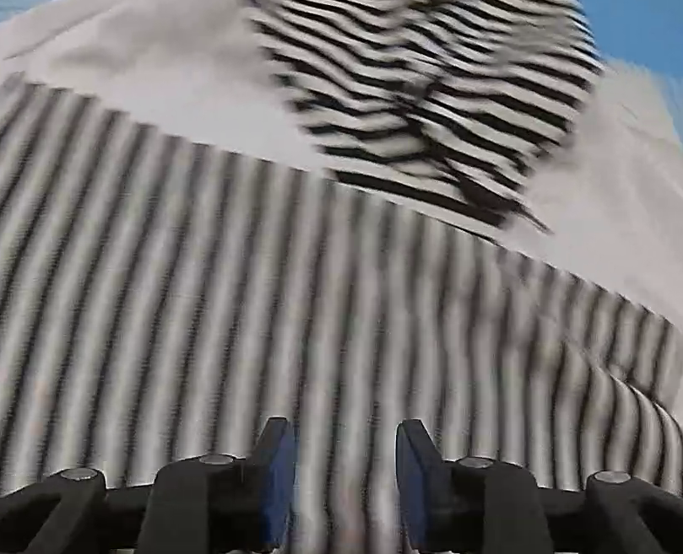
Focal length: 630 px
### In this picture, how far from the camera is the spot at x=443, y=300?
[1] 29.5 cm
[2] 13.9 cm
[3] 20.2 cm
[1]

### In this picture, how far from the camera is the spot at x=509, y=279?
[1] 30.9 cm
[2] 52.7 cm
[1]

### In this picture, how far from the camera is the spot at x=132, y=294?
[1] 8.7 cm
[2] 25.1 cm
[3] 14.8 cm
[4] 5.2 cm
[2]

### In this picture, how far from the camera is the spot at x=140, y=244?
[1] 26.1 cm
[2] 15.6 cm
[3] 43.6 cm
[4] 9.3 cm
[1]

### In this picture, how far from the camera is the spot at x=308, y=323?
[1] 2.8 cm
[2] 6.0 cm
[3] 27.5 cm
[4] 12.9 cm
[3]

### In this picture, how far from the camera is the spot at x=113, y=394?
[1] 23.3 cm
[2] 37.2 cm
[1]

